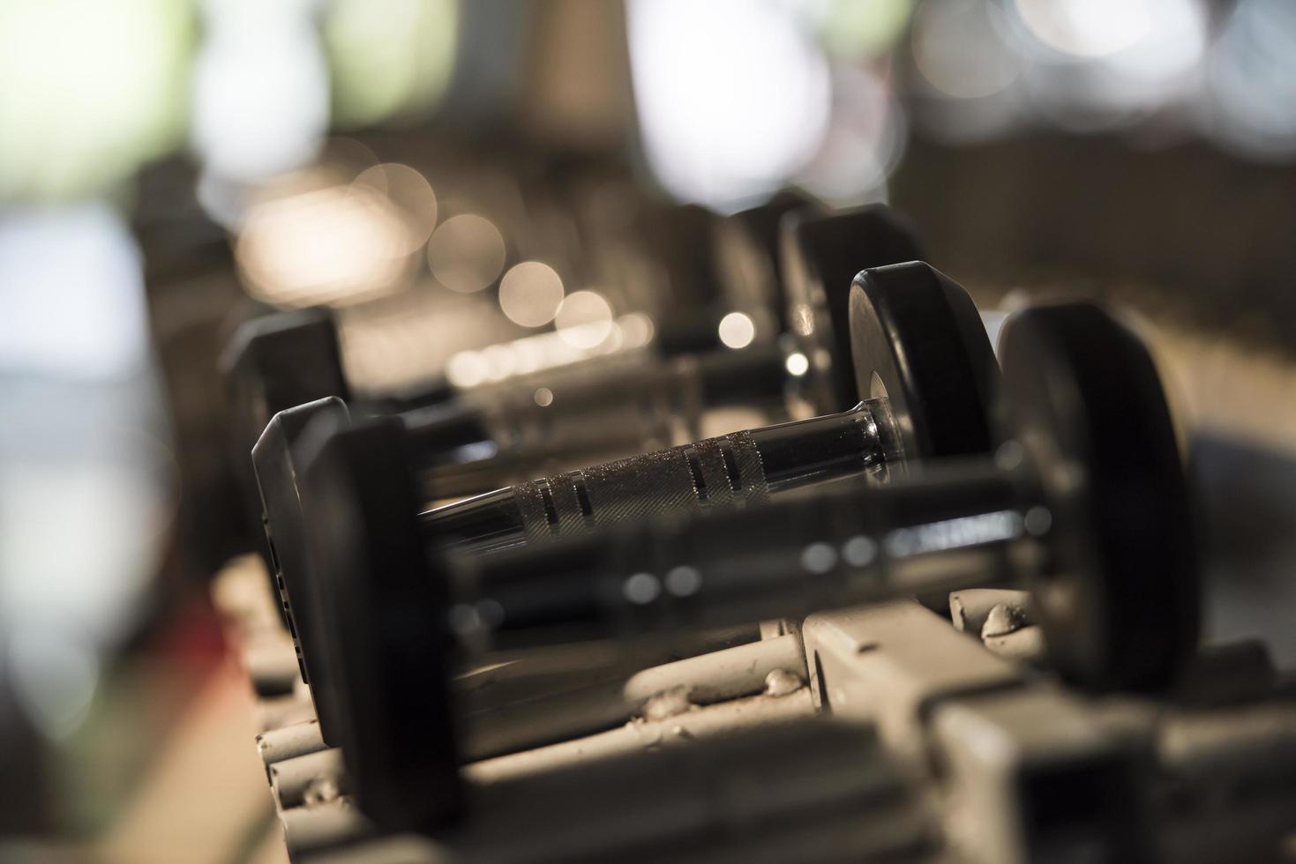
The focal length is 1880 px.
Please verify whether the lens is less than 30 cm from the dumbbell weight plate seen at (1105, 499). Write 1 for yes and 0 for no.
0
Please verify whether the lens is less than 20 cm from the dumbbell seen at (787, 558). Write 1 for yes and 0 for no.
0
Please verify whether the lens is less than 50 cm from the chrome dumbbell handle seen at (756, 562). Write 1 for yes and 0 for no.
1
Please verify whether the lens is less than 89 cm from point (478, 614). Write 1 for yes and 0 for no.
1
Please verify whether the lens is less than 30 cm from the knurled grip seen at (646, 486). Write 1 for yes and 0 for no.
0
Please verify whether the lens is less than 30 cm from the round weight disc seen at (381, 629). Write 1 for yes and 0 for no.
0
